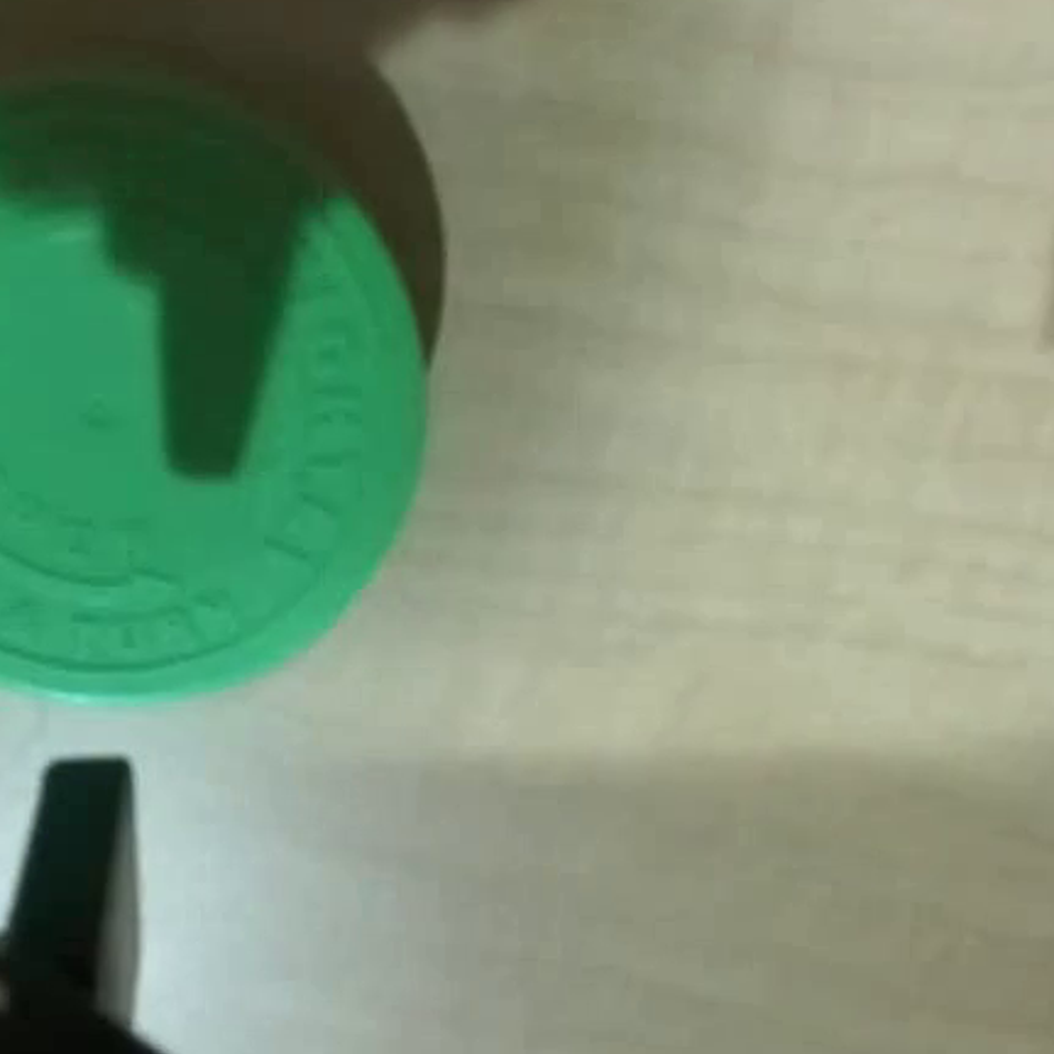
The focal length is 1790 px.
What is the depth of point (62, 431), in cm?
19.6
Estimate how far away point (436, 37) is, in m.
0.196
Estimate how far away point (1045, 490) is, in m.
0.218
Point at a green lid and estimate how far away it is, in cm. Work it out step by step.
Location: (101, 392)
Opposite edges: (100, 79), (100, 698)
Size in pixels = 698 - 79 = 619 px
True size ~ 6.8 cm
Distance = focal length * true size / size in pixels = 1790 * 6.8 / 619 = 19.7 cm
